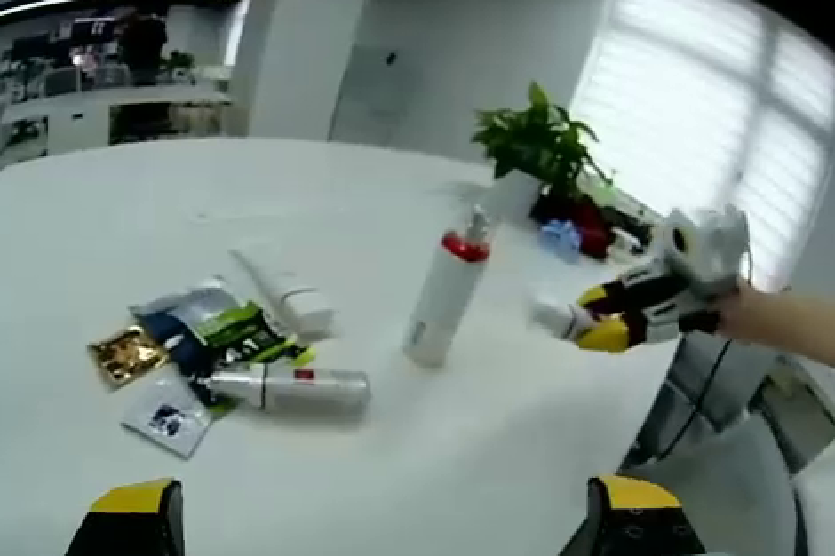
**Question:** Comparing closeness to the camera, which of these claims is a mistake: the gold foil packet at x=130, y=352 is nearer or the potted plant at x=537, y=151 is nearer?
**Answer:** the potted plant is nearer

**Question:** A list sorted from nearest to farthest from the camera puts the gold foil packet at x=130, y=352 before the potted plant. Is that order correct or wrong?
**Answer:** correct

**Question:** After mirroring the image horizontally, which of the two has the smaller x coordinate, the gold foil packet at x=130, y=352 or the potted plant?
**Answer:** the potted plant

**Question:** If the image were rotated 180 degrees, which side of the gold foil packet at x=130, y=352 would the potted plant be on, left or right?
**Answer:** left

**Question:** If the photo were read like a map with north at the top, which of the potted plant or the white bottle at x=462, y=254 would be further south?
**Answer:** the white bottle

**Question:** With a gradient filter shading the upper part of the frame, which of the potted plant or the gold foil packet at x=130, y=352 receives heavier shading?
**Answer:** the potted plant

